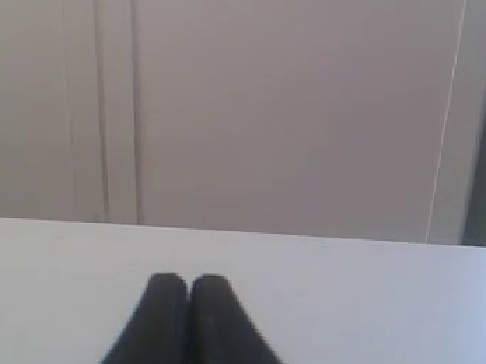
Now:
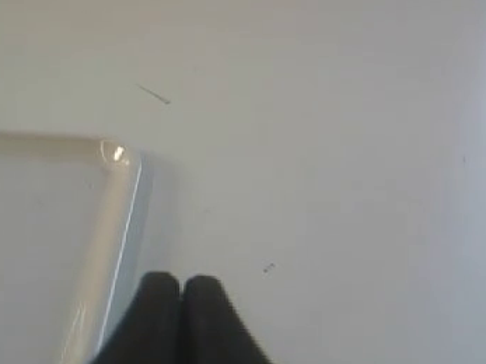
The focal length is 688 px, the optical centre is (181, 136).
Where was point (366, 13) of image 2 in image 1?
[347, 300]
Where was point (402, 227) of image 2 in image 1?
out of view
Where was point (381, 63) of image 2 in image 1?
[358, 361]
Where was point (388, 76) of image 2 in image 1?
out of view
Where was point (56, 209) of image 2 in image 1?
out of view
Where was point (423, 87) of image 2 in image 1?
out of view
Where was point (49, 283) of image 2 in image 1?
out of view
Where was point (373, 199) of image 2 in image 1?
out of view
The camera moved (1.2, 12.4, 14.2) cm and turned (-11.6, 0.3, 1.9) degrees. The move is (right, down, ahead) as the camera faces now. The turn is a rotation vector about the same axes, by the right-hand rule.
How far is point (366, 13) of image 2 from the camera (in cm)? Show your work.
In image 1: (347, 300)
Lens distortion: small
Without the rotation = (347, 300) rotated by (11.6, -0.3, -1.9) degrees = (342, 152)
Parallax in y = 152 - 13 = 139 px
Pixels from centre = 152 - 136 = 16 px
Depth = (focal length * move down - pixels from centre * move ahead) / parallax = (688 * 12.4 - 16 * 14.2) / 139 = (8531.2 - 227.2) / 139 = 8304 / 139 = 59.7 cm
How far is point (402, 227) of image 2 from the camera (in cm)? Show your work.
In image 1: out of view, so can't triangulate
Depth ≈ 37.5 cm
